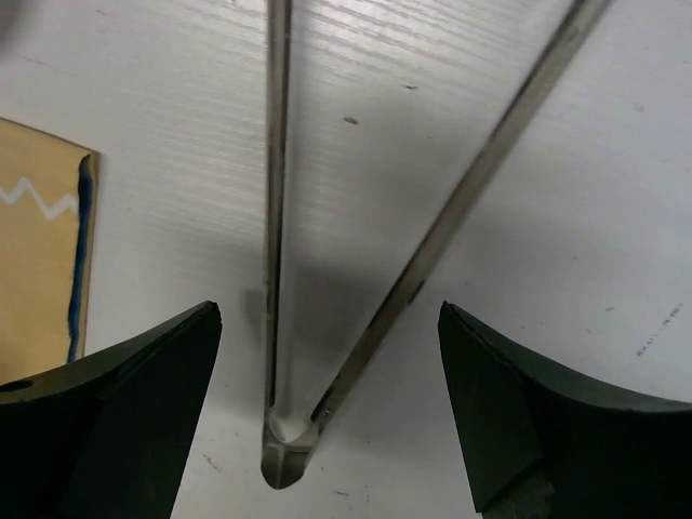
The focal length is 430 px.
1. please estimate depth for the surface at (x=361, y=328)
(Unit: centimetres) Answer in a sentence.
It's 17.0 centimetres away.
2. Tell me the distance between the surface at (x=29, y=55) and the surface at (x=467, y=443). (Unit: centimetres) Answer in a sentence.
The distance is about 18.3 centimetres.
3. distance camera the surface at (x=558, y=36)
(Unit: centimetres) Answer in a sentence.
That's 12.8 centimetres.
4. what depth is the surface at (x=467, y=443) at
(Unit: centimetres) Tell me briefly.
About 11.6 centimetres from the camera.
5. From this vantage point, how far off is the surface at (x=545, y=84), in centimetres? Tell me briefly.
Maybe 13.3 centimetres.
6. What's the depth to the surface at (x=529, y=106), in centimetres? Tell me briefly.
13.6 centimetres or so.
